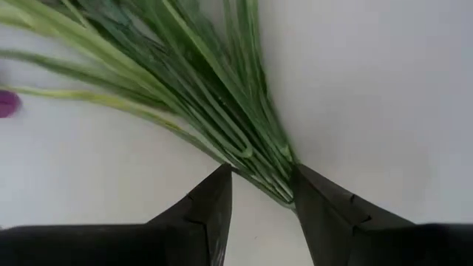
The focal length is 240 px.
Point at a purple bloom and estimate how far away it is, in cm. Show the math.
Location: (9, 97)
Endpoints: (10, 91), (10, 114)
Size in the image = 114 − 91 = 23 px
Real size ≈ 1.2 cm
Depth = focal length × real size / size in the image = 240 × 1.2 / 23 = 12.5 cm
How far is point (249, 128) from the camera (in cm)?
11.0
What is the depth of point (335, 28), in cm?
9.1
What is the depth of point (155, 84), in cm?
10.5
